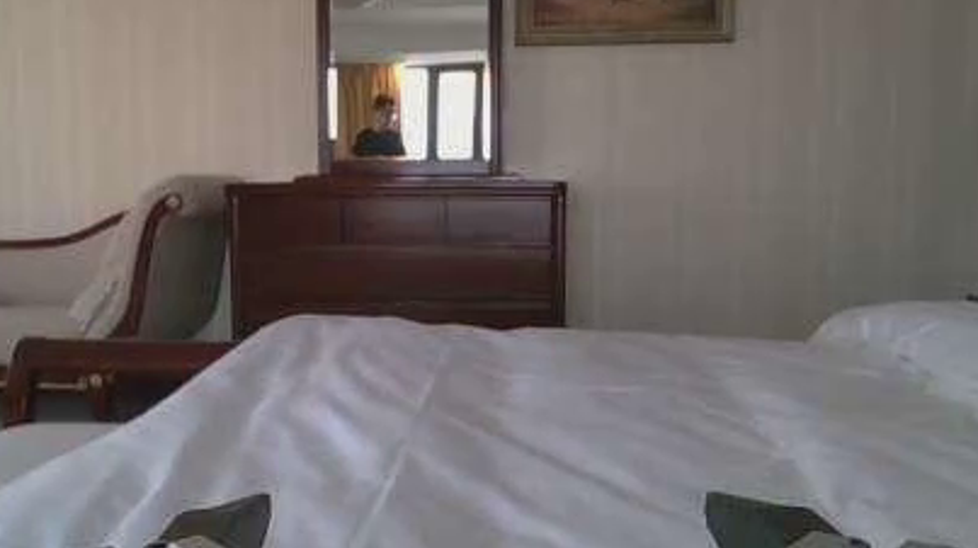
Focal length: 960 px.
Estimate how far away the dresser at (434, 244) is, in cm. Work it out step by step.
Real span ≈ 113.3 cm
Endpoints: (229, 251), (563, 241)
Span in pixels = √((563 − 229)² + (251 − 241)²) = 334 px
Distance = focal length × real span ÷ span in pixels = 960 × 113.3 ÷ 334 = 325.7 cm
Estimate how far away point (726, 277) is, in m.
3.571
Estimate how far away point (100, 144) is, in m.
3.749
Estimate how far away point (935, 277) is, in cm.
348.9
